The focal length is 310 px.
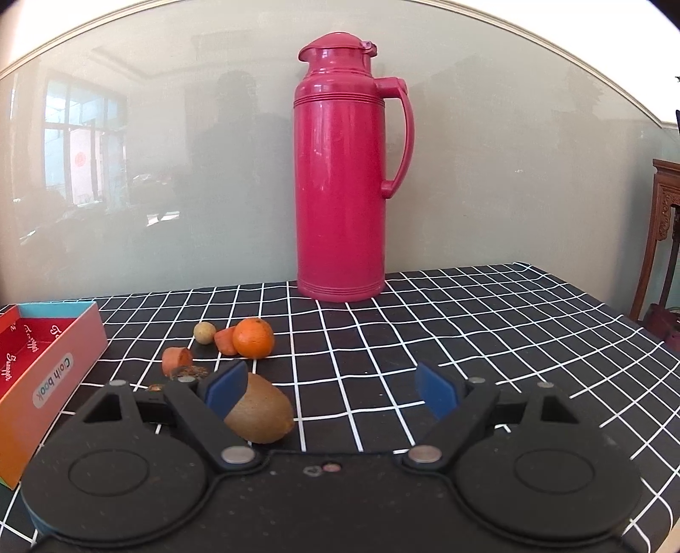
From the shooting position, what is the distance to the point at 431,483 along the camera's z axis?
4.8 cm

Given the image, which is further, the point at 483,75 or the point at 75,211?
the point at 483,75

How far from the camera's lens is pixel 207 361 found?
0.30m

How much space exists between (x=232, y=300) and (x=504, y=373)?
0.37 meters

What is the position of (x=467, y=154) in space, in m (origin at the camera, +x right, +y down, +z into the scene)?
(0.256, -0.257, 0.526)

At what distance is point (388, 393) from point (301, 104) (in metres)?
0.37

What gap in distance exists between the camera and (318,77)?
353 mm

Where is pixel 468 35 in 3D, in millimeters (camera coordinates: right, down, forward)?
(270, -505, 436)

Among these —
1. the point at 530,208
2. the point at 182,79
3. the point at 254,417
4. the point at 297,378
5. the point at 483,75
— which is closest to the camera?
the point at 254,417

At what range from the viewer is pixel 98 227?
18.04 inches

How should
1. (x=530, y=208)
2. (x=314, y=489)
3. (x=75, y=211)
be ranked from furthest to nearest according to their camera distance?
(x=530, y=208) > (x=75, y=211) > (x=314, y=489)

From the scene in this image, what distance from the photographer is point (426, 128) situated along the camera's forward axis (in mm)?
499

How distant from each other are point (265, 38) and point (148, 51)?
0.21 m

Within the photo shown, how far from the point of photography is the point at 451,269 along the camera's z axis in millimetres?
570

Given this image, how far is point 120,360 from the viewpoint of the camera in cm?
29.3

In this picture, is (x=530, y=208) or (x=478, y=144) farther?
(x=530, y=208)

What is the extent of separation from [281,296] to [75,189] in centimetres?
45.2

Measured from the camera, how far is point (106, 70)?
35.6 cm

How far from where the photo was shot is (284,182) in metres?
0.50

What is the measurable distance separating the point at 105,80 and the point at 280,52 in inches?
12.99

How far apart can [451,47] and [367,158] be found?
1.139 ft

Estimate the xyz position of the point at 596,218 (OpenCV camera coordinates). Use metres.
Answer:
(0.728, -0.193, 0.631)
